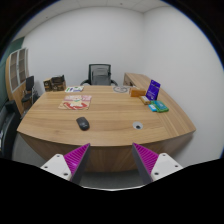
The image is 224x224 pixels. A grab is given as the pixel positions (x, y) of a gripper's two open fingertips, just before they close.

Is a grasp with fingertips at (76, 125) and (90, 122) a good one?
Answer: Yes

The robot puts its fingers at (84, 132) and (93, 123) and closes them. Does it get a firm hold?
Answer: No

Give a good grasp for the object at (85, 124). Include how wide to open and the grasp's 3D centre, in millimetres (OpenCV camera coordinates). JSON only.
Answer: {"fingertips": [[76, 126], [88, 121]], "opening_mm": 81, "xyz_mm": [-174, 72, 501]}

